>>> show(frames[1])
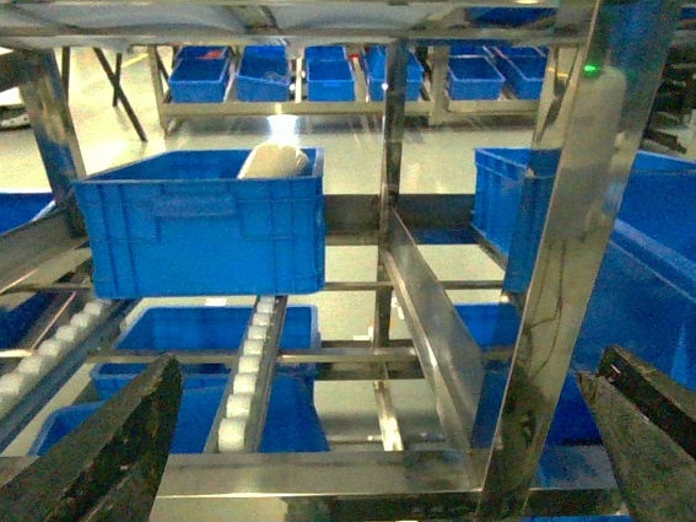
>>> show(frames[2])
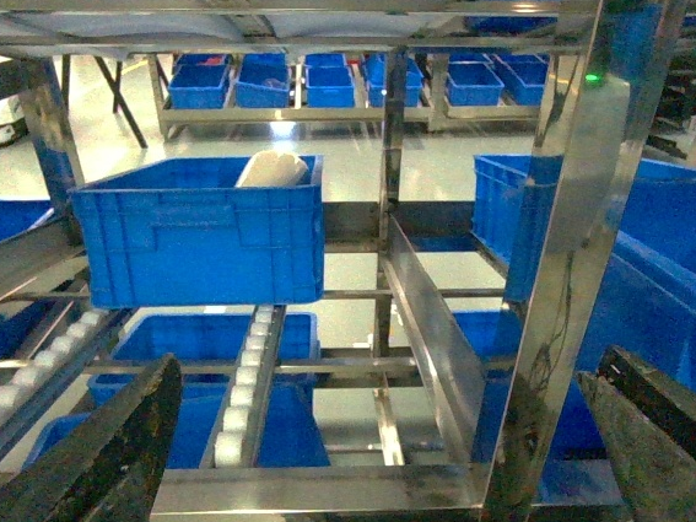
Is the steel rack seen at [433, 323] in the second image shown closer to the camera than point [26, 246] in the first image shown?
yep
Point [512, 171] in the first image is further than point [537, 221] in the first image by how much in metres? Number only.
0.567
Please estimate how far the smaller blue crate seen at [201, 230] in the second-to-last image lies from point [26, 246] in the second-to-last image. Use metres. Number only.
0.426
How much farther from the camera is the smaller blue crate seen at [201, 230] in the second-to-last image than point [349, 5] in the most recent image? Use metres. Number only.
0.185
